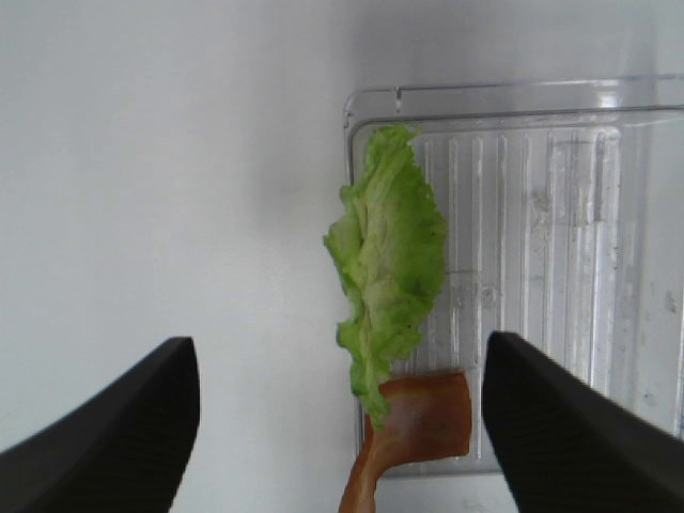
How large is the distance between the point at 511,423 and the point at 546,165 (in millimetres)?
168

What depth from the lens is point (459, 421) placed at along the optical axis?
0.846 ft

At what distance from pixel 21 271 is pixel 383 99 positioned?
0.604 feet

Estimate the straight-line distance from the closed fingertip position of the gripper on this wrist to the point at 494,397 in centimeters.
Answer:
3.4

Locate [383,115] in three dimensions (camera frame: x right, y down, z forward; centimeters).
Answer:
(2.0, -5.4, 24.1)

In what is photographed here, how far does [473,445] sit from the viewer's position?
26.6cm

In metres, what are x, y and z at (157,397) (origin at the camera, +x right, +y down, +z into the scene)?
(-0.032, 0.029, 0.095)

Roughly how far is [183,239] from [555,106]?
0.596 ft

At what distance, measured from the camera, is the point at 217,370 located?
256 millimetres

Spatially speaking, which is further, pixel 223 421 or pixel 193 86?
pixel 223 421

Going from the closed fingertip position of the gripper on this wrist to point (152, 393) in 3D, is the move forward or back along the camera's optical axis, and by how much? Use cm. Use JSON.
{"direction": "back", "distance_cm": 2.8}

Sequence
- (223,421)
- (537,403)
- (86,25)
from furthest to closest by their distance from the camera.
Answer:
(223,421) → (86,25) → (537,403)

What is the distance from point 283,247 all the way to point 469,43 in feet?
0.411

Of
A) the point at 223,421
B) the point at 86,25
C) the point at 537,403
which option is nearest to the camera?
the point at 537,403

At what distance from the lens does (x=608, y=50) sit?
0.240m

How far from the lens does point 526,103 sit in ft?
0.793

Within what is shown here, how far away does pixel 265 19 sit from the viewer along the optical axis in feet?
0.767

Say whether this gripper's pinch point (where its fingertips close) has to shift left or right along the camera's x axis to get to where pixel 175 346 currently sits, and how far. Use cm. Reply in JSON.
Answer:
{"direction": "left", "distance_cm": 3.4}

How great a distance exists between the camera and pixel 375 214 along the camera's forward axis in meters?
0.221

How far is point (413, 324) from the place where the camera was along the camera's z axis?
0.245 meters

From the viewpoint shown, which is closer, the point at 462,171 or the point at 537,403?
the point at 537,403

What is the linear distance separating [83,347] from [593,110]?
262 millimetres

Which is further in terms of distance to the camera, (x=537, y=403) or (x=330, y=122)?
(x=330, y=122)

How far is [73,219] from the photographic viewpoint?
243mm

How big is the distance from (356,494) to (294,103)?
0.529 feet

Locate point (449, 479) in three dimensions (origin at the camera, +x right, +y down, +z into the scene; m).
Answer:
(0.055, 0.124, 0.269)

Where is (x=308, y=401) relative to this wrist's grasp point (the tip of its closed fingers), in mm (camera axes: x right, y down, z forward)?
(-15, 51, 139)
